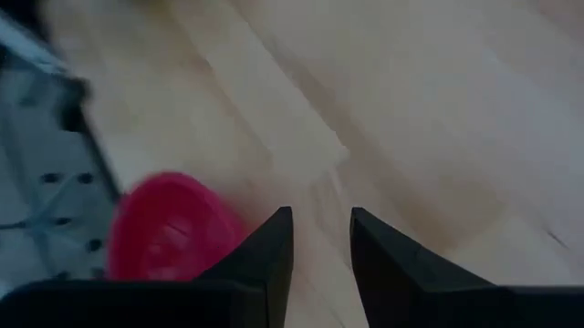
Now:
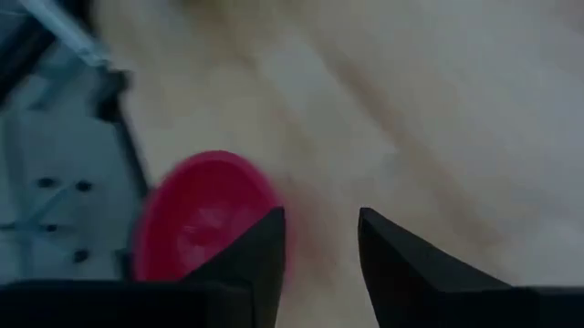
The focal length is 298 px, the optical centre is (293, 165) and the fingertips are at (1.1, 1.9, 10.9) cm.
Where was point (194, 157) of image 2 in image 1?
[150, 177]
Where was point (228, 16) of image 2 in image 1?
[176, 13]
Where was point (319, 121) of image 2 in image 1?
[272, 124]
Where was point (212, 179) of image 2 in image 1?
[168, 197]
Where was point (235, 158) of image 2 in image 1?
[185, 178]
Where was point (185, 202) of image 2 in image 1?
[148, 219]
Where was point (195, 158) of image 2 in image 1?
[151, 179]
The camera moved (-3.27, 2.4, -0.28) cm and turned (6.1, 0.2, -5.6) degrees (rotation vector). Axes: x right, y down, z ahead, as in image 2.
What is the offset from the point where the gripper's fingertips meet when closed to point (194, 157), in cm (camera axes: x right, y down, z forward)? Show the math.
Match in image 1: (150, 177)
Lens distortion: small
Corrected for the turn = (150, 177) rotated by (-6.1, -0.2, 5.6) degrees = (146, 195)
Shift in x = 146 − 194 = -48 px
Pixels from centre = 146 − 293 = -147 px
Depth = (focal length × move right − pixels from centre × move ahead) ÷ shift = (298 × (-3.27) − (-147) × (-0.28)) ÷ (-48) = (-974.46 − 41.16) ÷ (-48) = -1015.62 ÷ (-48) = 21.2 cm
Right of the camera = (x − centre x) × depth ÷ focal length = (194 − 293) × 21.2 ÷ 298 = -7.0 cm
Down from the camera = (y − centre y) × depth ÷ focal length = (157 − 165) × 21.2 ÷ 298 = -0.6 cm
Offset = (right, down, depth) − fingertips = (-7.0, -0.6, 21.2) − (1.1, 1.9, 10.9) = (-8.1, -2.5, 10.3) cm
Between the fingers? no
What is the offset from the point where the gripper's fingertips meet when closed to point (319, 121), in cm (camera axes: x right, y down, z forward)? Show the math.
Match in image 1: (272, 124)
Lens distortion: small
Corrected for the turn = (272, 124) rotated by (-6.1, -0.2, 5.6) degrees = (274, 154)
Shift in x = 274 − 319 = -45 px
Pixels from centre = 274 − 293 = -19 px
Depth = (focal length × move right − pixels from centre × move ahead) ÷ shift = (298 × (-3.27) − (-19) × (-0.28)) ÷ (-45) = (-974.46 − 5.32) ÷ (-45) = -979.78 ÷ (-45) = 21.8 cm
Right of the camera = (x − centre x) × depth ÷ focal length = (319 − 293) × 21.8 ÷ 298 = 1.9 cm
Down from the camera = (y − centre y) × depth ÷ focal length = (121 − 165) × 21.8 ÷ 298 = -3.2 cm
Offset = (right, down, depth) − fingertips = (1.9, -3.2, 21.8) − (1.1, 1.9, 10.9) = (0.8, -5.1, 10.9) cm
Between the fingers? no
